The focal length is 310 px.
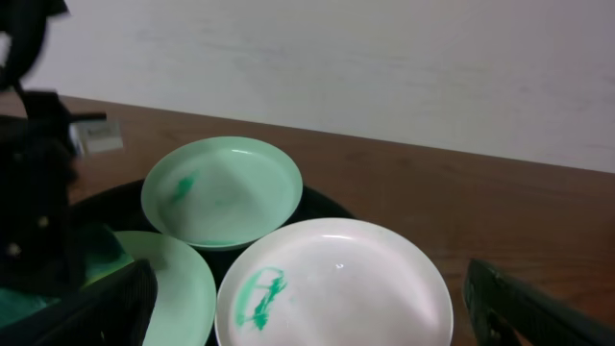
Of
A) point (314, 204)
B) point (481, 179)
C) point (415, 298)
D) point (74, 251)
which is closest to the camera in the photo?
point (74, 251)

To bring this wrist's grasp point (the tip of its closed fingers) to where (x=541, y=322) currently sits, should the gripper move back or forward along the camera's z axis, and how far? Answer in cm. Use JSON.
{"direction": "back", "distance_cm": 3.0}

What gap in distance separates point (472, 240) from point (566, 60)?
35.3cm

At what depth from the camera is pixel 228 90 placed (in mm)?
602

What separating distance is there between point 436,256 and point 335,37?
0.379 meters

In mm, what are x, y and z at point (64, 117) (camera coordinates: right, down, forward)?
(-159, -36, 204)

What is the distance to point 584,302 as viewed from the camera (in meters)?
0.304

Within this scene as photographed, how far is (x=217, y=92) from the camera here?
0.608 meters

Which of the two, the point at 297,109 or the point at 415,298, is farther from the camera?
the point at 297,109

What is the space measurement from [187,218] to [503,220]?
396mm

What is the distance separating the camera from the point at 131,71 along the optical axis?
61.5 cm

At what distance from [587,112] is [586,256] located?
290 mm

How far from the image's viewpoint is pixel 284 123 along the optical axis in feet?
2.018

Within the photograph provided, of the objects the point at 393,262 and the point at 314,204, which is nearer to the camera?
the point at 393,262

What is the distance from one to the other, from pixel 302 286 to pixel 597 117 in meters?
0.581

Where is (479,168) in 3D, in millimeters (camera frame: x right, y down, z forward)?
(298, -5, 530)

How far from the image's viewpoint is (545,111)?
1.725ft

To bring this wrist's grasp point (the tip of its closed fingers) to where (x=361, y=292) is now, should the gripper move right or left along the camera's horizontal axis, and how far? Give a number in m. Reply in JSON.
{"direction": "right", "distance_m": 0.051}

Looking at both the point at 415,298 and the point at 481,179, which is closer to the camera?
the point at 415,298

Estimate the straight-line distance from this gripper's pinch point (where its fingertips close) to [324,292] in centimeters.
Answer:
19.5

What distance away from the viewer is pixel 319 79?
56.3 centimetres

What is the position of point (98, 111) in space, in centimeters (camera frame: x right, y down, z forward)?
(-41.2, -12.0, 61.8)

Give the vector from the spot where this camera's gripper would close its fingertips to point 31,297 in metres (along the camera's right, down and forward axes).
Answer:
(-0.158, 0.038, 0.084)

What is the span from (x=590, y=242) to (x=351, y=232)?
1.030 ft

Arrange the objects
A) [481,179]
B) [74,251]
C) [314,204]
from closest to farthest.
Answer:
[74,251], [314,204], [481,179]

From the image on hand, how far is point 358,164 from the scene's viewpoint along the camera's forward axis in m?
0.512

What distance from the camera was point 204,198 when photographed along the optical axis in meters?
0.369
